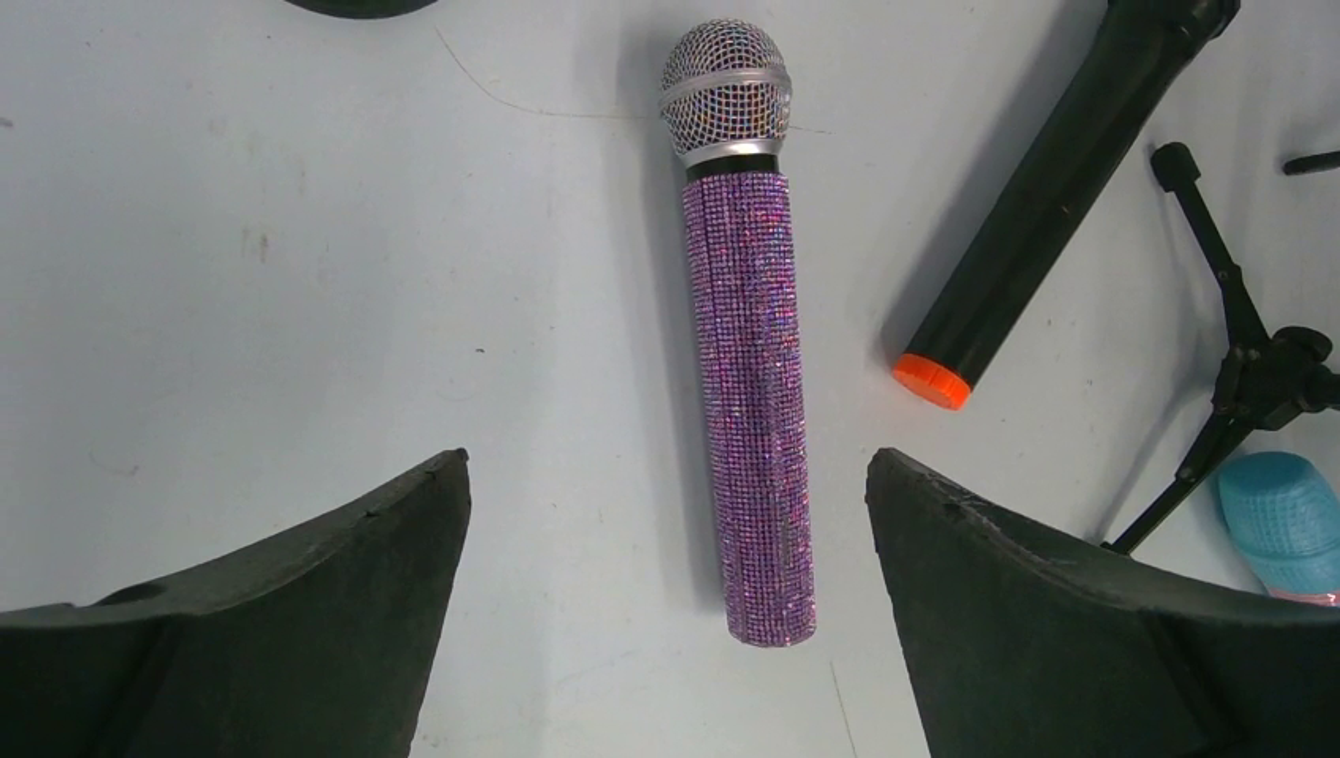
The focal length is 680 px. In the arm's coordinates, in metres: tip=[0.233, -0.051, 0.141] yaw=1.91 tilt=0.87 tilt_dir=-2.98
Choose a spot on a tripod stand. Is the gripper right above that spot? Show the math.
Tripod stand: at (1277, 386)
Spot straight below the gripper: (604, 420)
Gap right in the image ≈ 0.304 m
Gap up in the image ≈ 0.012 m
Image right, in the arm's axes = (cos(yaw), sin(yaw)) = (cos(1.91), sin(1.91)) = (-0.333, 0.943)
Image up, in the arm's axes = (-sin(yaw), cos(yaw)) = (-0.943, -0.333)
Move = gap right × image right + gap up × image up = 0.304 × (-0.333, 0.943) + 0.012 × (-0.943, -0.333) = (-0.113, 0.283) m
Goal = tip + move = (0.233, -0.051) + (-0.113, 0.283) = (0.120, 0.232) m
Distance to move = √((-0.113)² + 0.283²) = 0.305 m
Lined up (within 0.02 m)? 0.305 ≥ 0.02, so no
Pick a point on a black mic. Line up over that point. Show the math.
Black mic: at (1155, 32)
Spot straight below the gripper: (604, 420)
Gap right in the image ≈ 0.231 m
Gap up in the image ≈ 0.164 m
Image right, in the arm's axes = (cos(yaw), sin(yaw)) = (cos(1.91), sin(1.91)) = (-0.333, 0.943)
Image up, in the arm's axes = (-sin(yaw), cos(yaw)) = (-0.943, -0.333)
Move = gap right × image right + gap up × image up = 0.231 × (-0.333, 0.943) + 0.164 × (-0.943, -0.333) = (-0.232, 0.163) m
Goal = tip + move = (0.233, -0.051) + (-0.232, 0.163) = (0.001, 0.112) m
Distance to move = √((-0.232)² + 0.163²) = 0.284 m
Already lined up (within 0.02 m)? 0.284 ≥ 0.02, so no
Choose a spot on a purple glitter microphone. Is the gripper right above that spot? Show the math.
Purple glitter microphone: at (727, 82)
Spot straight below the gripper: (604, 420)
Gap right in the image ≈ 0.038 m
Gap up in the image ≈ 0.121 m
Image right, in the arm's axes = (cos(yaw), sin(yaw)) = (cos(1.91), sin(1.91)) = (-0.333, 0.943)
Image up, in the arm's axes = (-sin(yaw), cos(yaw)) = (-0.943, -0.333)
Move = gap right × image right + gap up × image up = 0.038 × (-0.333, 0.943) + 0.121 × (-0.943, -0.333) = (-0.127, -0.004) m
Goal = tip + move = (0.233, -0.051) + (-0.127, -0.004) = (0.106, -0.055) m
Distance to move = √((-0.127)² + (-0.004)²) = 0.127 m
Lined up (within 0.02 m)? 0.127 ≥ 0.02, so no
